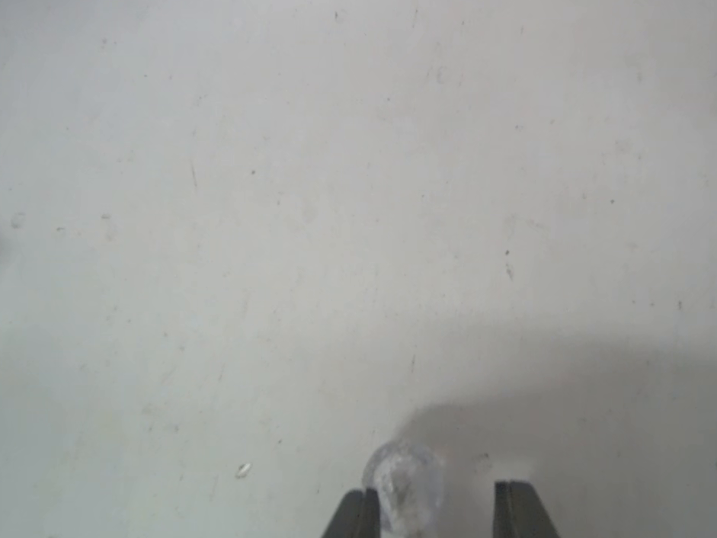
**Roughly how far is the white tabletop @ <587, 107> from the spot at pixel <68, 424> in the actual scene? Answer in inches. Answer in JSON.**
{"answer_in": 6.1}

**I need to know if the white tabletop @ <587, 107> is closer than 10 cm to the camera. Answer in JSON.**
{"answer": false}

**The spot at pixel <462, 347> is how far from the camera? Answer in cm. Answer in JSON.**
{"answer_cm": 12.3}

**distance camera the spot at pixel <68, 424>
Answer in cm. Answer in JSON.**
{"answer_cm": 13.8}

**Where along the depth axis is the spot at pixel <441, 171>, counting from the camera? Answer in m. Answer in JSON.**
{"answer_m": 0.136}

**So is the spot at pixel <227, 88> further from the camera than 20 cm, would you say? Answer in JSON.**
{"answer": false}

